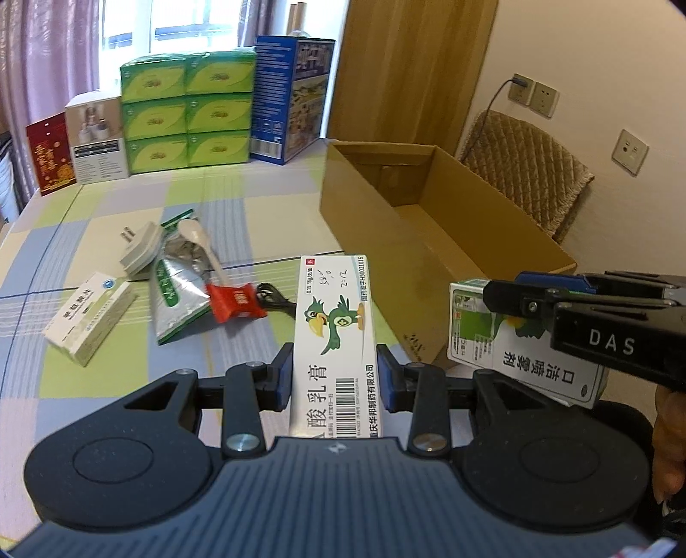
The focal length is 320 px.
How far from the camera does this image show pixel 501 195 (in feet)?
1.384

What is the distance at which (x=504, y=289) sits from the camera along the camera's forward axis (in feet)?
0.523

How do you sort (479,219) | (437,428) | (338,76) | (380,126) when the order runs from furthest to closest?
(380,126) → (338,76) → (479,219) → (437,428)

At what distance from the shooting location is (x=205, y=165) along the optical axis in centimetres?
60.9

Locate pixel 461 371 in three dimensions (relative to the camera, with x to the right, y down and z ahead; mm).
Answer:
(142, 112, 335)

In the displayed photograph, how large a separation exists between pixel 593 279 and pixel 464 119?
998 mm

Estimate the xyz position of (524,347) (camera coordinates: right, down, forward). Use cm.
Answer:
(10.8, 4.3, 15.9)

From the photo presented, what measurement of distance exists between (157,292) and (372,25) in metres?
0.771

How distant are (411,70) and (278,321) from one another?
78.9 cm

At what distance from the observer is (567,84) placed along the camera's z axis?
1.891 ft

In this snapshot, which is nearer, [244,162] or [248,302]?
[248,302]

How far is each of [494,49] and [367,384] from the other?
1.092 m

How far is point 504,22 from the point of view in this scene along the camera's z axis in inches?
26.26

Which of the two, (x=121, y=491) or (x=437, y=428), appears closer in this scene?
(x=121, y=491)

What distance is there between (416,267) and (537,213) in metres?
0.621

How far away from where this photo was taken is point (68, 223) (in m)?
0.419

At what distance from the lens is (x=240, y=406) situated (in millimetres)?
75

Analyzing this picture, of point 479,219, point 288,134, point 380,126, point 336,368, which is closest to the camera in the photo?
point 336,368

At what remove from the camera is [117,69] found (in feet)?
3.519

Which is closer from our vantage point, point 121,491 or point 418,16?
point 121,491

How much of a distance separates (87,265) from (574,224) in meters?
1.056

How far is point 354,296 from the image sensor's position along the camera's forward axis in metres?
0.163

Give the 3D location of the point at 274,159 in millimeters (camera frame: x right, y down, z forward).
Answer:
(-136, -245, 654)
